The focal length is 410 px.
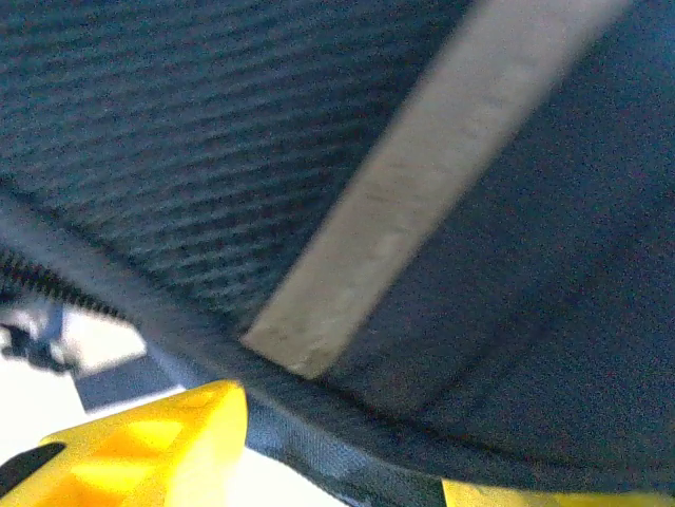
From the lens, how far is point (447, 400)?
0.073 m

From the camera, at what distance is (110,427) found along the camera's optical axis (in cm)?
6.9

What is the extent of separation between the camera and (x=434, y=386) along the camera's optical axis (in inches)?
2.92

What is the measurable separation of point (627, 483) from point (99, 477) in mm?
75

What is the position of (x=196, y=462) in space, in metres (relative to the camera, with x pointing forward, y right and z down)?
(0.065, -0.022, 0.033)

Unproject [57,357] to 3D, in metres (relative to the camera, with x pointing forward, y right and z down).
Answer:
(0.243, -0.164, 0.063)

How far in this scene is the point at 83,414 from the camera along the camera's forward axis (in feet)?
0.800

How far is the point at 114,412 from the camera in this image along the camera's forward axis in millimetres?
232

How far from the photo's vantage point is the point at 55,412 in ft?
0.834

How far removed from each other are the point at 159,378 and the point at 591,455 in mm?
203

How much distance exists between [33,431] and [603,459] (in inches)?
12.73

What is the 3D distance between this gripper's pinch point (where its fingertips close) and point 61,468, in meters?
0.054

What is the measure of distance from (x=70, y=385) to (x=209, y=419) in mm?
225

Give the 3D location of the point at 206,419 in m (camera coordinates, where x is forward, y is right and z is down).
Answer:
(0.072, -0.022, 0.029)

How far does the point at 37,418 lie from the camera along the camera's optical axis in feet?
0.860

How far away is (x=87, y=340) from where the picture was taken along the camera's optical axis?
23.2 centimetres

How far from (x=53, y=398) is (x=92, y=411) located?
0.035 m

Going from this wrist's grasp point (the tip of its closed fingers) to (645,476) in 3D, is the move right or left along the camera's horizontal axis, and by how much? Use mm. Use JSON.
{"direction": "right", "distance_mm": 42}

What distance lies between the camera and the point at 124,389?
226 mm
